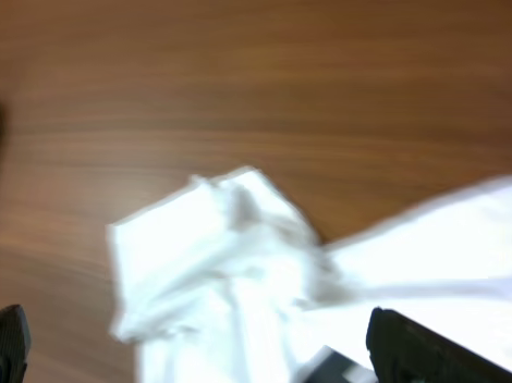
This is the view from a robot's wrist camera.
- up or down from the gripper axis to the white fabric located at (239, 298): down
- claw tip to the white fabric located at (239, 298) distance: 178 mm
